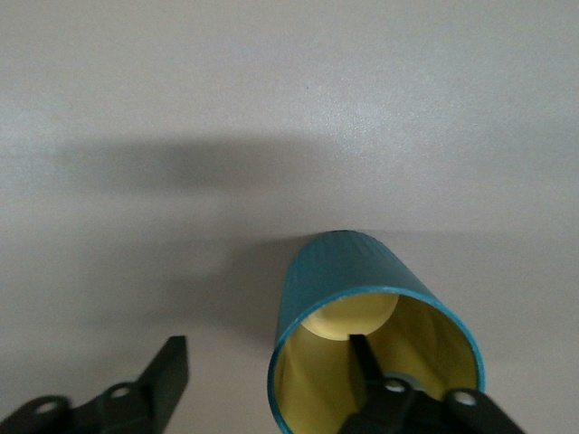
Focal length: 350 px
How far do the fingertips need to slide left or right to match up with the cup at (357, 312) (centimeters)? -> Right: 5.4 cm
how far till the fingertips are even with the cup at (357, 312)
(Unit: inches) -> 2.4 in
